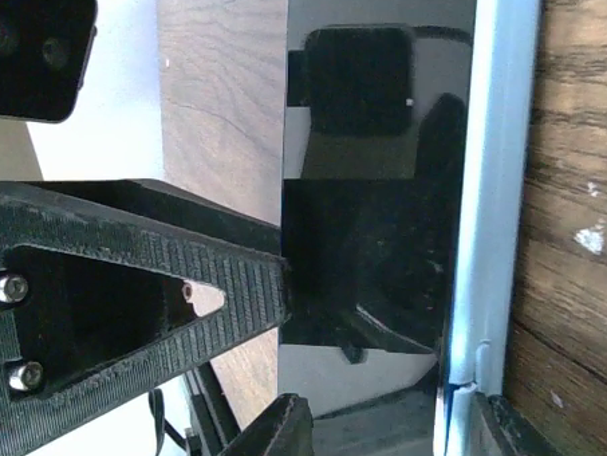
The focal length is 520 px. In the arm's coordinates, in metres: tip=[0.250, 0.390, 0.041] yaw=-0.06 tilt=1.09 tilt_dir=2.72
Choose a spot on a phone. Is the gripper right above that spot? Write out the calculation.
Phone: at (413, 26)
Spot straight below the gripper: (427, 416)
Gap right in the picture ≈ -0.004 m
Gap up in the picture ≈ 0.072 m
Picture right, in the arm's axes = (cos(yaw), sin(yaw)) = (cos(-0.06), sin(-0.06)) = (0.998, -0.060)
Picture up, in the arm's axes = (-sin(yaw), cos(yaw)) = (0.060, 0.998)
Move = gap right × picture right + gap up × picture up = -0.004 × (0.998, -0.060) + 0.072 × (0.060, 0.998) = (0.000, 0.072) m
New position = tip + move = (0.250, 0.390) + (0.000, 0.072) = (0.250, 0.462) m
Length of the move = √(0.000² + 0.072²) = 0.072 m
Lined up (within 0.02 m)? 0.072 ≥ 0.02, so no
